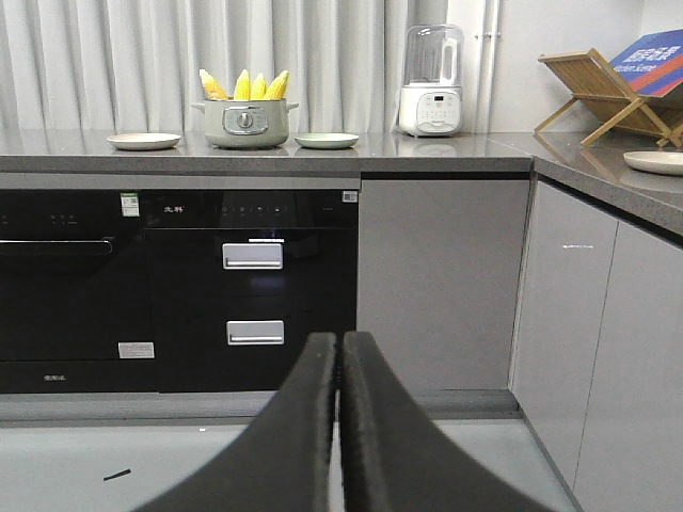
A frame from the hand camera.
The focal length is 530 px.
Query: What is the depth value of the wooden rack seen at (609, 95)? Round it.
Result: About 5 ft.
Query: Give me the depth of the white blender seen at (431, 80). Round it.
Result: Around 6 ft.
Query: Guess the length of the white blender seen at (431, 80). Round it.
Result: I'd put the white blender seen at (431, 80) at 1 ft.
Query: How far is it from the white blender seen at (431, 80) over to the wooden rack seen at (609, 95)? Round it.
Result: 2 ft or so.
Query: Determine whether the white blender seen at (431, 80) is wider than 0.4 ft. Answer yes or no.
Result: Yes
